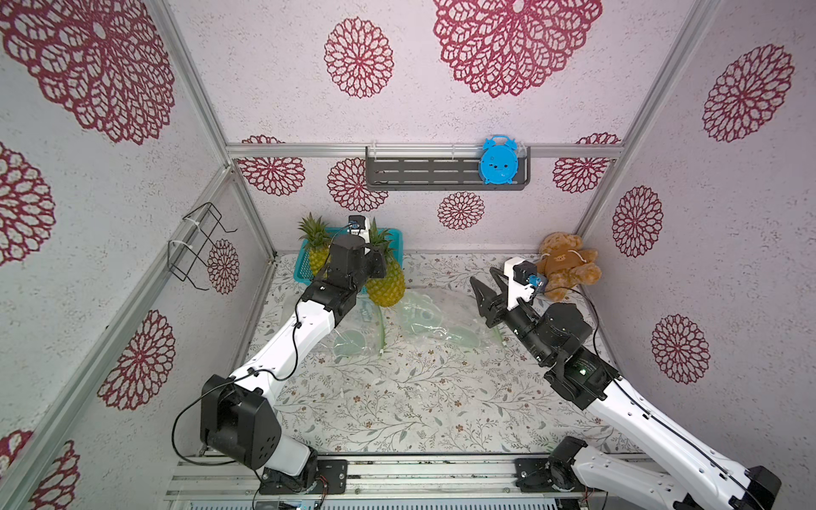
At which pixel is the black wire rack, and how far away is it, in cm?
(179, 255), 73.4 cm
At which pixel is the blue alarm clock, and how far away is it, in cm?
(499, 162), 90.2 cm
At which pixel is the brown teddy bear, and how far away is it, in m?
(568, 265), 1.075 m
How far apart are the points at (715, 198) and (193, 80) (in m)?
1.257
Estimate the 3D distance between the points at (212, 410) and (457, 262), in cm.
94.3
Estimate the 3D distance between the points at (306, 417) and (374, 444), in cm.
19.7
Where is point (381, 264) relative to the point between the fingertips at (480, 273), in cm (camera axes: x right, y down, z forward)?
-21.0, -2.1, 6.3
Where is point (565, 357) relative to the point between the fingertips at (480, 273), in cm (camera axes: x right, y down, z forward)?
9.7, 13.7, -15.3
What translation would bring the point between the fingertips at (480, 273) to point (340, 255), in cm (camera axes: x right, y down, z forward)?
-27.4, -3.1, -7.1
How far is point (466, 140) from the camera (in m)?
0.943
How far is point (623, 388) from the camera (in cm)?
48.2
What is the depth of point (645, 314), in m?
0.910
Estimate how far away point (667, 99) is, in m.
0.820
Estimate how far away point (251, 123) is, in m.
0.899
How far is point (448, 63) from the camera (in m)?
0.790
